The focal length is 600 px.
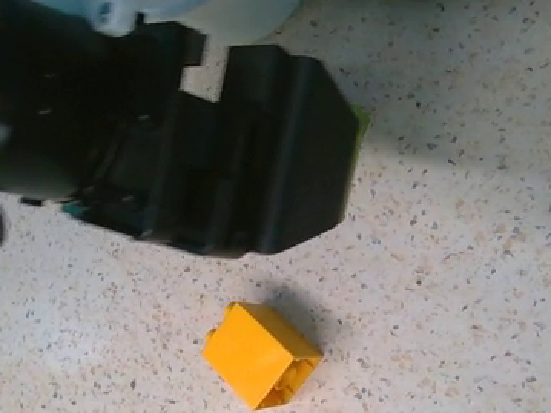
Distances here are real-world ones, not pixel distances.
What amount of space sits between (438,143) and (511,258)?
2.37 inches

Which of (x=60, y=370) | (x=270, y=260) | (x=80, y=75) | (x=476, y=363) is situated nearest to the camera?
(x=80, y=75)

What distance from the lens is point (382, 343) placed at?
0.267m

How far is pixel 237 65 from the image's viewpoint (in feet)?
0.600

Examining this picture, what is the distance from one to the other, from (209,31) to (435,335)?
0.175 meters

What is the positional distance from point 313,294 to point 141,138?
0.473 ft

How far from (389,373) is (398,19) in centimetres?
16.5

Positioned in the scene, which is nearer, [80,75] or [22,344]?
[80,75]

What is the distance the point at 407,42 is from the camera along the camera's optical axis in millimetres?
292

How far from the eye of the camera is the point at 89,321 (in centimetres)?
35.0

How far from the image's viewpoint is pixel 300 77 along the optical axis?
0.180 meters

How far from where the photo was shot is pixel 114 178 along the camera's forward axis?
17.4 centimetres

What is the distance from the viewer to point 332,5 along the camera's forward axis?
12.44 inches

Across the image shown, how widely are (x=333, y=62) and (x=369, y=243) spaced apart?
0.094 meters

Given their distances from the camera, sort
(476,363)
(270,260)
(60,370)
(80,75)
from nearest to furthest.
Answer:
1. (80,75)
2. (476,363)
3. (270,260)
4. (60,370)

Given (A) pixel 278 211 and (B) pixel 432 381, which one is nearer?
(A) pixel 278 211

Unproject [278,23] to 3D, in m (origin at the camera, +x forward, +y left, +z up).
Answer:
(0.312, -0.001, 0.091)

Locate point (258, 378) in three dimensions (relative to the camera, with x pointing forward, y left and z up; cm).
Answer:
(25.7, 0.7, -7.5)

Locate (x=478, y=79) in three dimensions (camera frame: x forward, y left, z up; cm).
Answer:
(27.3, -8.8, 5.5)

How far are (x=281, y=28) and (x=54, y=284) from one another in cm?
20.6

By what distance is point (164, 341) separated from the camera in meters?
0.322

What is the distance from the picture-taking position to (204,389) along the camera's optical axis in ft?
0.998

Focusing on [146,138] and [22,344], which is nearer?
[146,138]
